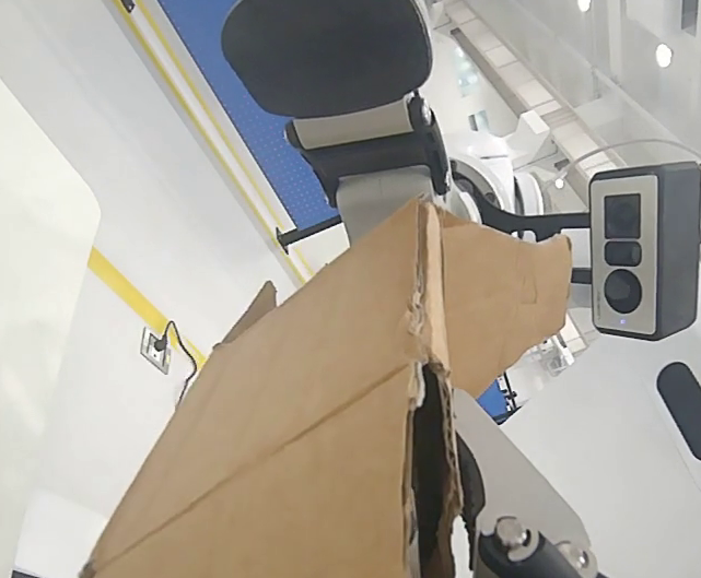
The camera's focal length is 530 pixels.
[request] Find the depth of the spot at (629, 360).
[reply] ~32.7 centimeters
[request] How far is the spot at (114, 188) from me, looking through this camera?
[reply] ~203.9 centimeters
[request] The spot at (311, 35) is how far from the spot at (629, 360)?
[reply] ~27.9 centimeters
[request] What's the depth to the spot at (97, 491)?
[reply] ~127.8 centimeters
